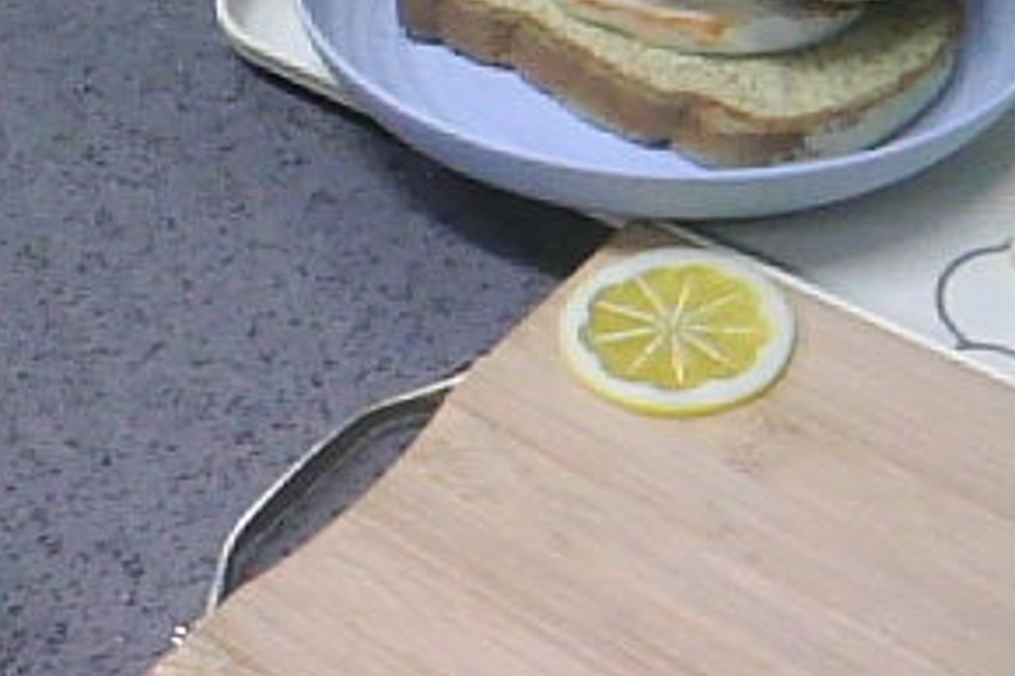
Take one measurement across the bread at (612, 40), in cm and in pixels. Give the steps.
Actual size ≈ 15.6 cm
Endpoints: (400, 4), (932, 95)
Size in pixels = √((932 - 400)² + (95 - 4)²) = 540 px
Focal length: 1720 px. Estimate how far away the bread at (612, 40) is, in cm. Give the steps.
Distance from the camera = focal length · actual size / size in pixels = 1720 · 15.6 / 540 = 49.7 cm
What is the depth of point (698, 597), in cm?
38.4
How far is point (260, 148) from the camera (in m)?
0.52
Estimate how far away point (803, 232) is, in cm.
47.8
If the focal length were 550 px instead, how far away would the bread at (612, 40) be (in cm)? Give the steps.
Distance from the camera = focal length · actual size / size in pixels = 550 · 15.6 / 540 = 15.9 cm
